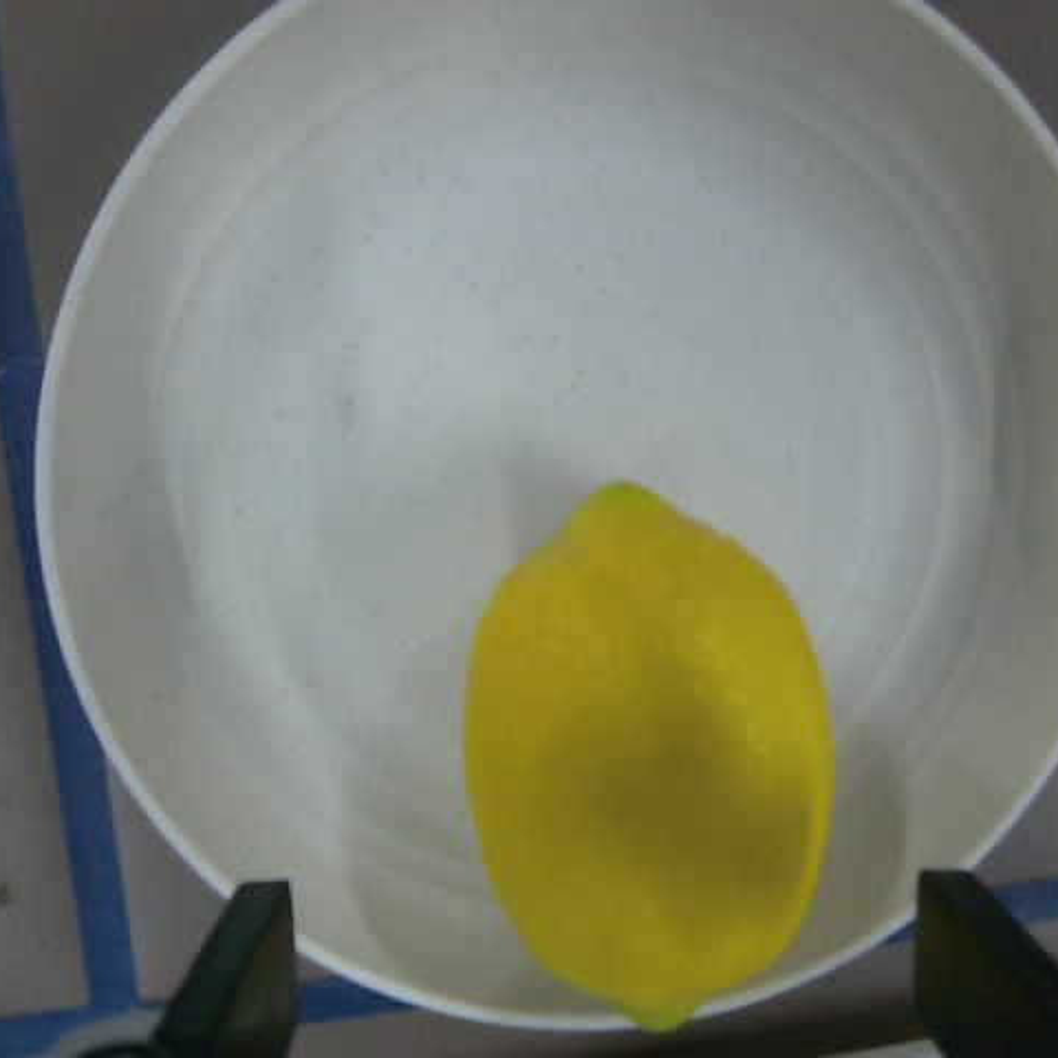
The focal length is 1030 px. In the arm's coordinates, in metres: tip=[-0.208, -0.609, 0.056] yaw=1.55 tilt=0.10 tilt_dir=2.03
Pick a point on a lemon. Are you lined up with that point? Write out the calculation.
Lemon: at (651, 748)
Where the gripper would land: (597, 898)
Error right in the image ≈ 0.007 m
Error up in the image ≈ 0.024 m
Image right, in the arm's axes = (cos(yaw), sin(yaw)) = (cos(1.55), sin(1.55)) = (0.021, 1.000)
Image up, in the arm's axes = (-sin(yaw), cos(yaw)) = (-1.000, 0.021)
Move = error right × image right + error up × image up = 0.007 × (0.021, 1.000) + 0.024 × (-1.000, 0.021) = (-0.024, 0.008) m
Target = tip + move = (-0.208, -0.609) + (-0.024, 0.008) = (-0.232, -0.601) m
Distance to move = √((-0.024)² + 0.008²) = 0.025 m
Lined up (within 0.02 m)? 0.025 ≥ 0.02, so no
